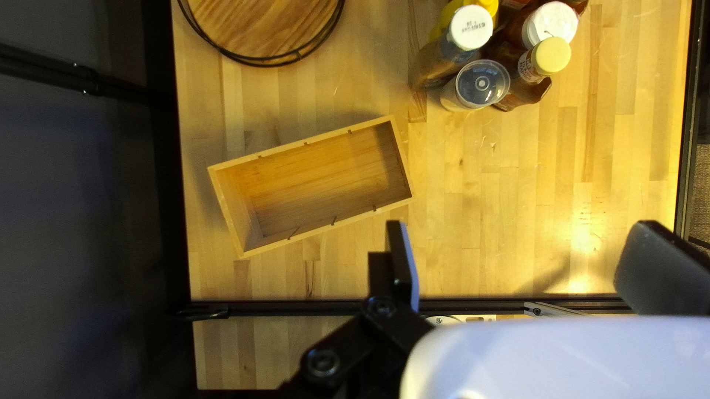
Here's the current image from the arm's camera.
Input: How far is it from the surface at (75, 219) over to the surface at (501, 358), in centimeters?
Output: 68.5 centimeters
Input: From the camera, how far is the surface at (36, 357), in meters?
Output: 0.513 meters
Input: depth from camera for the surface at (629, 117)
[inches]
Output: 23.0 inches
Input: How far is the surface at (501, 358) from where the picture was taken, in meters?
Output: 0.072 meters
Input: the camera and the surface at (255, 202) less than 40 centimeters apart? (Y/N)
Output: N
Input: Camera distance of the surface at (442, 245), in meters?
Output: 0.616 meters
